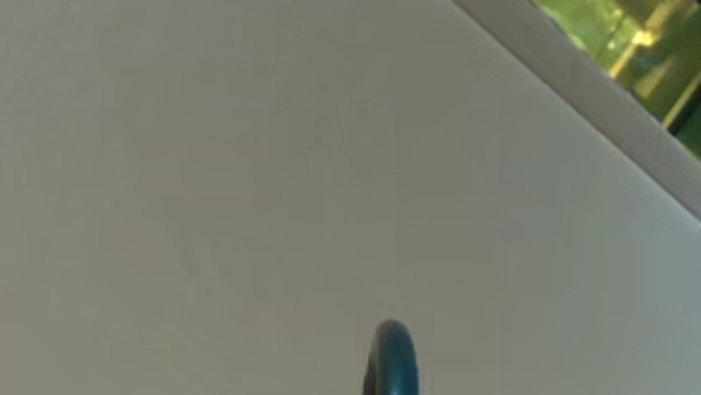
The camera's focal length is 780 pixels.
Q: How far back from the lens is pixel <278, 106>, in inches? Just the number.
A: 19.7
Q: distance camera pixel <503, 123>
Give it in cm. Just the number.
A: 55.0
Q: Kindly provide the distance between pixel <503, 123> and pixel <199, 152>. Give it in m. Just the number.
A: 0.210
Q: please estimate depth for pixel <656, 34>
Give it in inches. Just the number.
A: 100.8
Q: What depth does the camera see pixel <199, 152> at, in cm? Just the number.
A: 49.2
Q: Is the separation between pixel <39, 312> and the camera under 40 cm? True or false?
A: False
